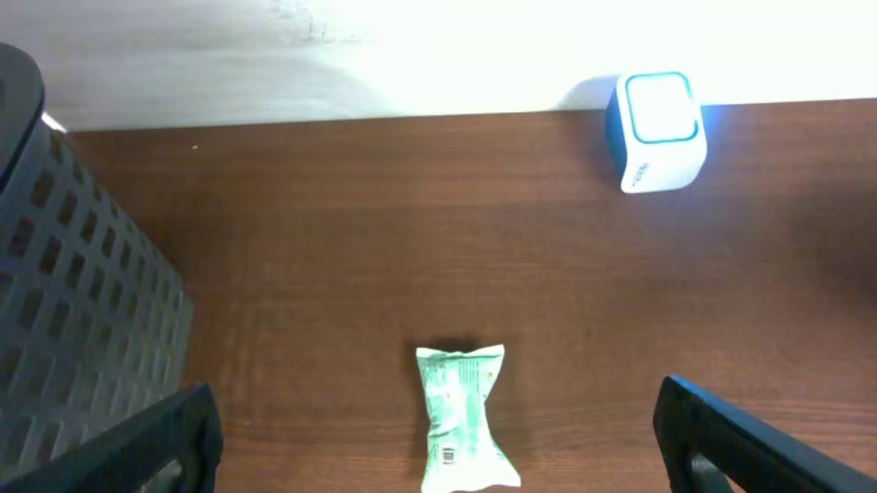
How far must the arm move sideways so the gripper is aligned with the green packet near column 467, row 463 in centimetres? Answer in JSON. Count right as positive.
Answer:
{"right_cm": 2.4}
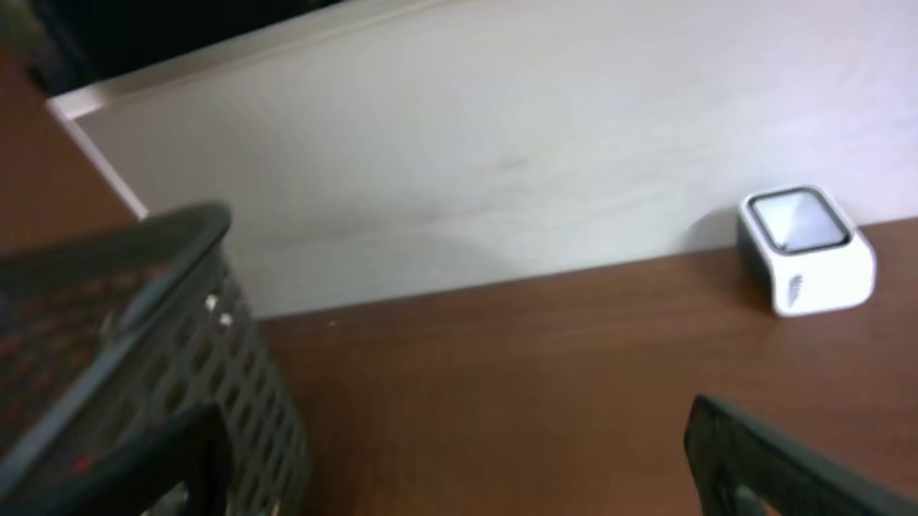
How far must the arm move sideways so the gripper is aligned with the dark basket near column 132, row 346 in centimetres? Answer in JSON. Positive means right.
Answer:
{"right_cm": -18.1}
